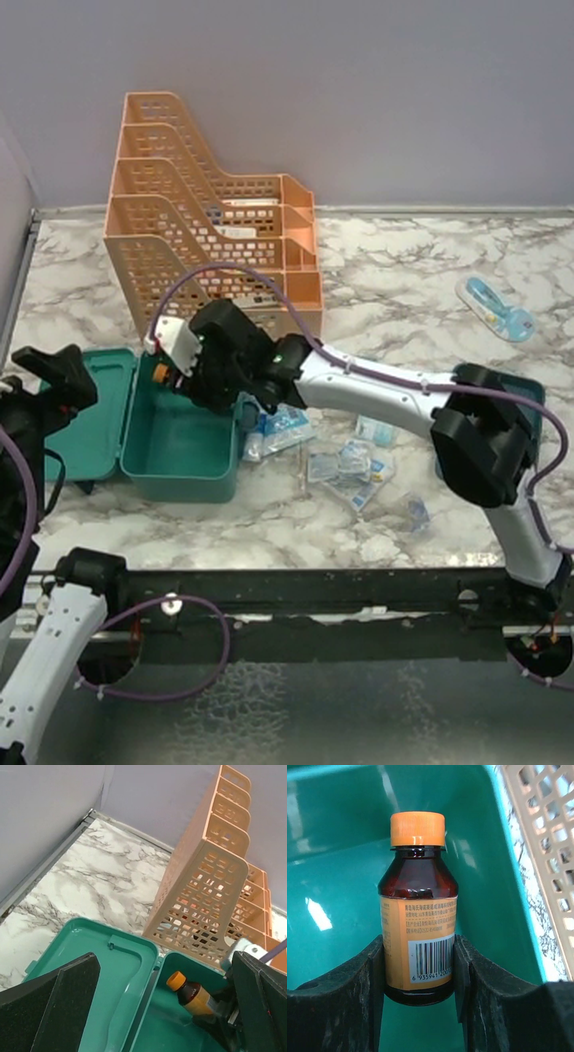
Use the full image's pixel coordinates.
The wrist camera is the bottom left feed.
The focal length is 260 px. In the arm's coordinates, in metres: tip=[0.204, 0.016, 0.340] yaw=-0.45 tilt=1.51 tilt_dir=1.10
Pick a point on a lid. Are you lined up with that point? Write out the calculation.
Lid: at (106, 981)
Spot straight below the gripper: (97, 1041)
Error right in the image: about -0.002 m
Error up in the image: about 0.086 m
Image right, in the arm's axes = (cos(yaw), sin(yaw)) = (cos(-0.45), sin(-0.45)) = (0.900, -0.435)
Image up, in the arm's axes = (-sin(yaw), cos(yaw)) = (0.435, 0.900)
Move = error right * image right + error up * image up = -0.002 * (0.900, -0.435) + 0.086 * (0.435, 0.900) = (0.036, 0.078) m
Goal = tip + move = (0.204, 0.016) + (0.036, 0.078) = (0.240, 0.094) m
Length of the move = sqrt(0.036^2 + 0.078^2) = 0.086 m
Lined up (within 0.02 m)? 0.086 >= 0.02, so no
